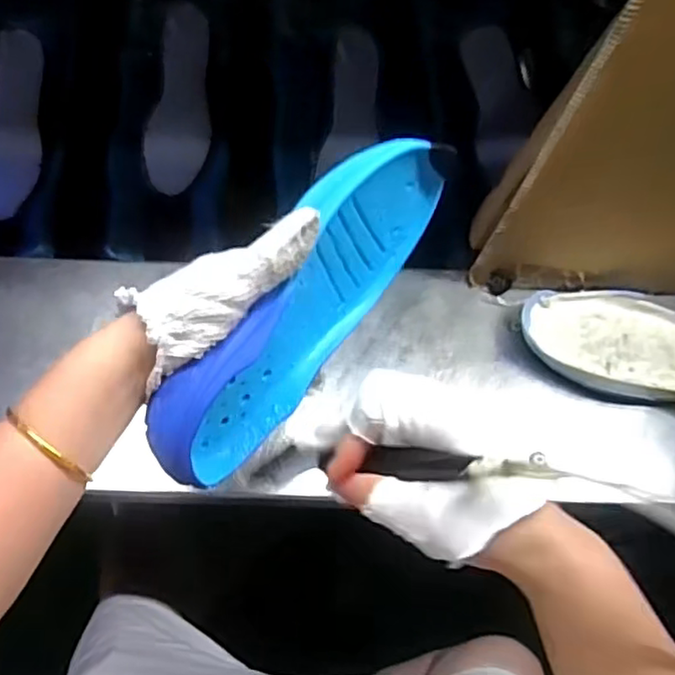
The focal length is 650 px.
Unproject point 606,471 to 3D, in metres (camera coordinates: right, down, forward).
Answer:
(0.230, 0.121, 0.628)

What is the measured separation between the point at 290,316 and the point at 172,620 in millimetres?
464

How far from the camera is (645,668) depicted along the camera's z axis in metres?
0.312

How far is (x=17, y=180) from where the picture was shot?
702 millimetres

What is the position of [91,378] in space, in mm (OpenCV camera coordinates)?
(-133, 22, 329)

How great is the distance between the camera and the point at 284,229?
35.5 cm

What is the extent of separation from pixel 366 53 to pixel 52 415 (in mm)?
620

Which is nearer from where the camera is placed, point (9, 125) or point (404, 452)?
point (404, 452)

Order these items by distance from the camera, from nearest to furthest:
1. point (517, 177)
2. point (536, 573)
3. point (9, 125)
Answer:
point (536, 573) < point (517, 177) < point (9, 125)

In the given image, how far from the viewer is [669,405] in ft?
2.207

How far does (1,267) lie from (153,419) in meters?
0.376

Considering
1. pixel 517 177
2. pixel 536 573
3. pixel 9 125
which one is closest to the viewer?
pixel 536 573

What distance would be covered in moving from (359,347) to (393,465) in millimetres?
318

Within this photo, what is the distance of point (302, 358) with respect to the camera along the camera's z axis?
0.413 metres

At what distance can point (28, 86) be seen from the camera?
710mm

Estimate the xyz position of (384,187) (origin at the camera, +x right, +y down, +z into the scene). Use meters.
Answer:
(0.022, -0.087, 0.399)

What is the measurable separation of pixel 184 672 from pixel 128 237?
454 mm

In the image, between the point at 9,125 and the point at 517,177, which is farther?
the point at 9,125

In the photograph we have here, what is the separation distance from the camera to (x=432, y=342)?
2.164 ft

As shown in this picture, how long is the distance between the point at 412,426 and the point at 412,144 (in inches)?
6.51

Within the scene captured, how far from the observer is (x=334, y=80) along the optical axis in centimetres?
78.3

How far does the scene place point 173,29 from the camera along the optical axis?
2.482ft
